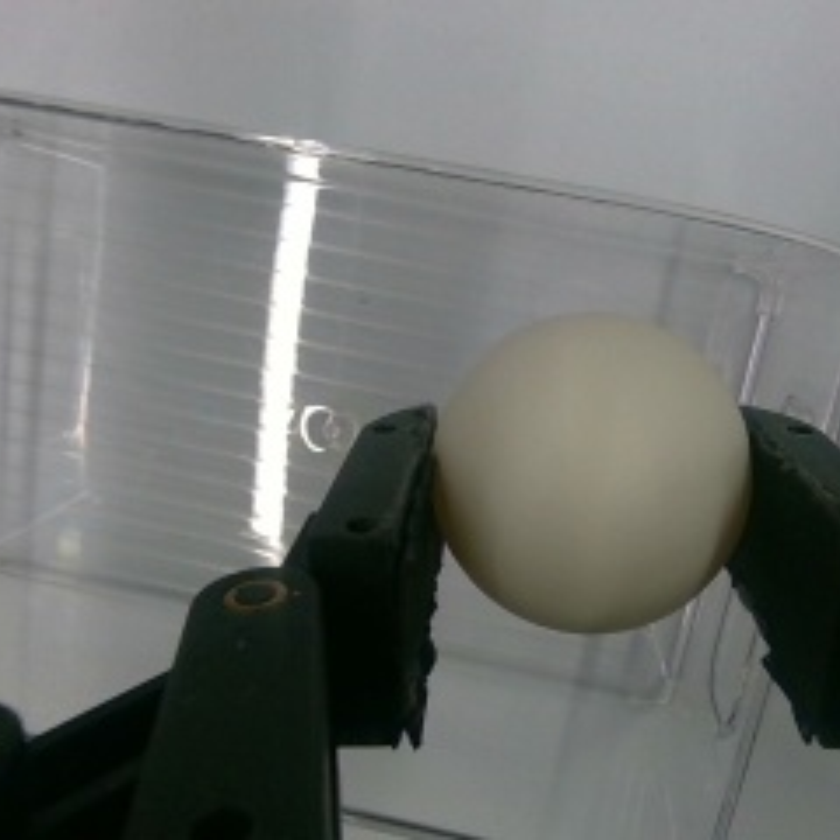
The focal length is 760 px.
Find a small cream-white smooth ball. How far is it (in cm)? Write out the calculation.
Pixel: (593, 446)
Opposite edges: (439, 474), (747, 474)
Apparent size = 747 - 439 = 308 px
Actual size: about 3.3 cm
Distance = focal length * actual size / apparent size = 760 * 3.3 / 308 = 8.1 cm
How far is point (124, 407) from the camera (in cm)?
25.8
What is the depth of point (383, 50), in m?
0.228
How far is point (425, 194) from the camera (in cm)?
23.5
